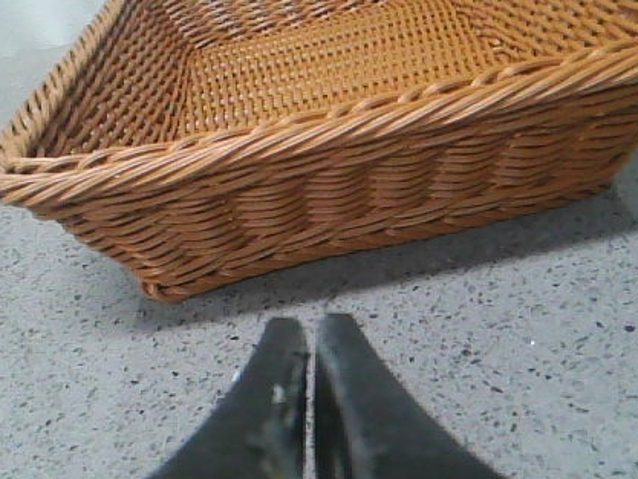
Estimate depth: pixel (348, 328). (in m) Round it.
0.11 meters
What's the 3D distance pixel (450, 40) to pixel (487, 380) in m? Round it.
0.25 meters
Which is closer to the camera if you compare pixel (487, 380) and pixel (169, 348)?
pixel (487, 380)
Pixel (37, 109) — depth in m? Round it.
0.28 meters
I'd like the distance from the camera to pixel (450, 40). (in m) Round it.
0.41 meters
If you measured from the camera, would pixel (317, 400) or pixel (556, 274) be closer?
pixel (317, 400)
